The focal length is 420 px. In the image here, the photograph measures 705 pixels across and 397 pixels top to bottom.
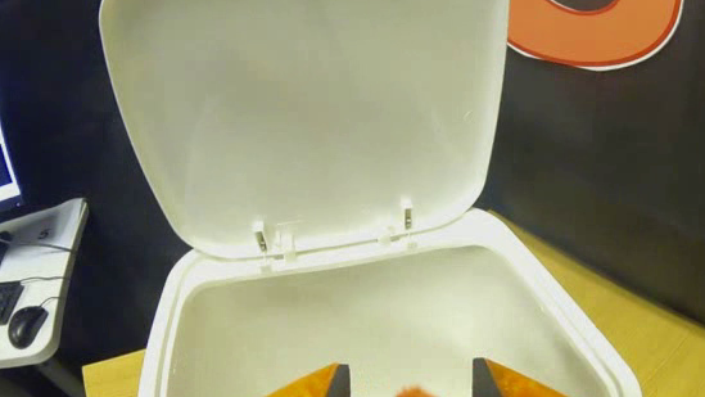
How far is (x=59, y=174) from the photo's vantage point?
80.7 cm

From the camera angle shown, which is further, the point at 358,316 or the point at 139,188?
the point at 139,188

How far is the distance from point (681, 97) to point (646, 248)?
0.213m

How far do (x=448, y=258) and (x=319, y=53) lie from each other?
0.162 metres

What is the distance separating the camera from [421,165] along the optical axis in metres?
0.232

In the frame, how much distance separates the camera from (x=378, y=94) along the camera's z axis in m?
0.203

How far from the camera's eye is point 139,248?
962 mm

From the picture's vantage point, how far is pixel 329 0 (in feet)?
0.555

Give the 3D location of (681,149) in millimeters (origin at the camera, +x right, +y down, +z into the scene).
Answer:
(333, -55, 318)

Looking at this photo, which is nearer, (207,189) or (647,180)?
(207,189)

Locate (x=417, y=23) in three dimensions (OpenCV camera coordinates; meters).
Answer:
(0.030, -0.096, 0.181)

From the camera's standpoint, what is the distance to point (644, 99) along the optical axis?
334 millimetres

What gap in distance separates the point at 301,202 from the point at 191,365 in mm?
132

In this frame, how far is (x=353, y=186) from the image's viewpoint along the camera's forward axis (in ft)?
0.774

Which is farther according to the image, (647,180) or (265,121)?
(647,180)

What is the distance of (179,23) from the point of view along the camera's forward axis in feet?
0.539

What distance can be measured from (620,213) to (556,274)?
0.498 ft
